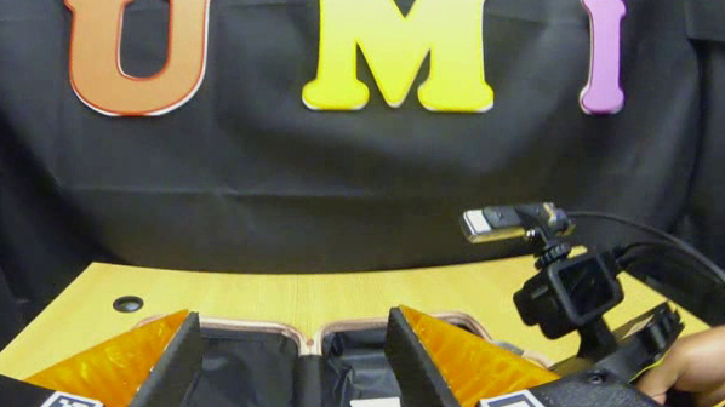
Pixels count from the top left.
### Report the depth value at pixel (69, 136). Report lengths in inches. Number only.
20.2

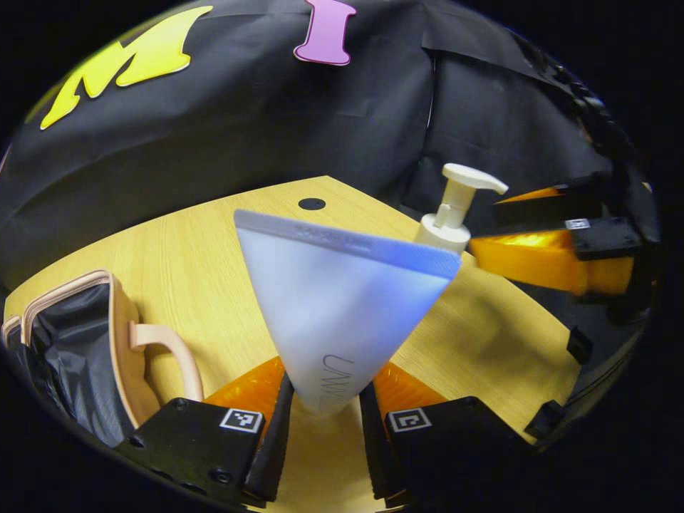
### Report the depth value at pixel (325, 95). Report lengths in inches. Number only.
14.8

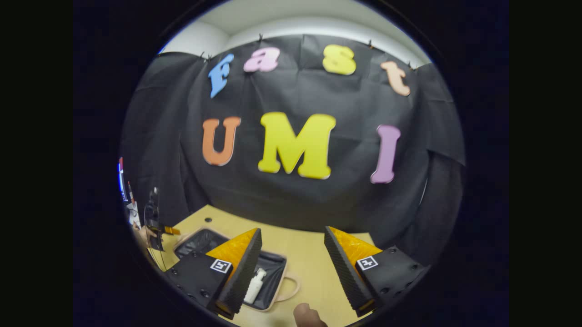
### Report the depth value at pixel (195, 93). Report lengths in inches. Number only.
32.5

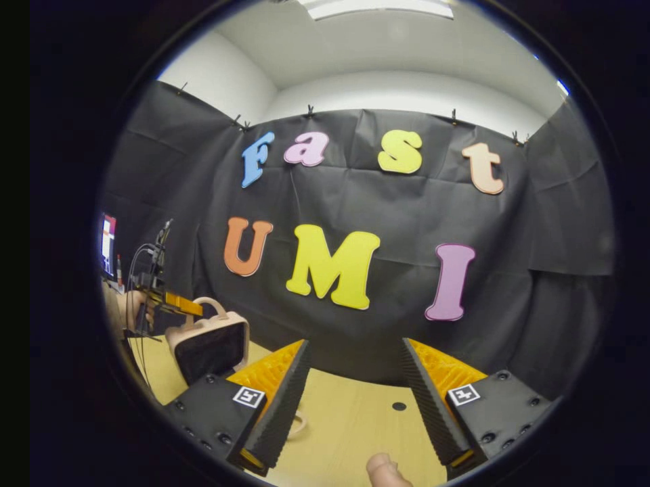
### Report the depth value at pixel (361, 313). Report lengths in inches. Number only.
30.5

